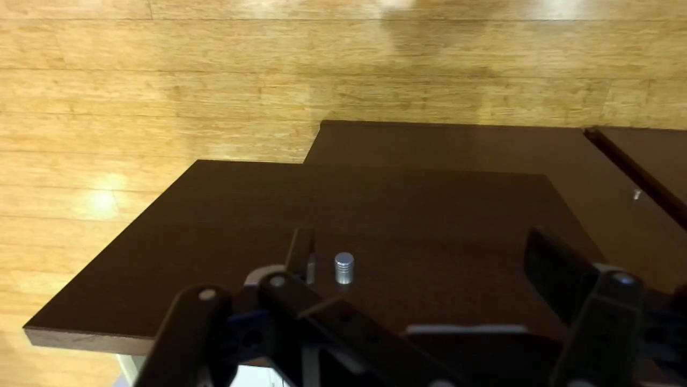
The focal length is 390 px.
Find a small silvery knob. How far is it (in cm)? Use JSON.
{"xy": [344, 267], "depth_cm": 23.9}
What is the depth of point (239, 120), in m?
1.180
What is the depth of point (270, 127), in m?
1.179
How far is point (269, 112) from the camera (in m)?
1.156
